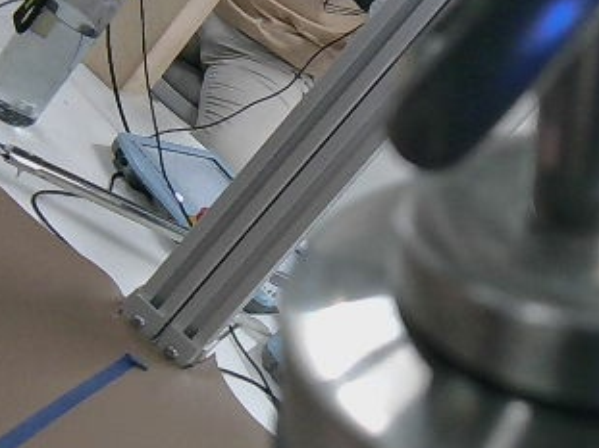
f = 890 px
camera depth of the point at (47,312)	618 mm.
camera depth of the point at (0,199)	693 mm.
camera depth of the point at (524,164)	146 mm.
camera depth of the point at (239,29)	1687 mm.
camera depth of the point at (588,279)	121 mm.
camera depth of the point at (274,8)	1653 mm.
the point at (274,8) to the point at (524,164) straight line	1556 mm.
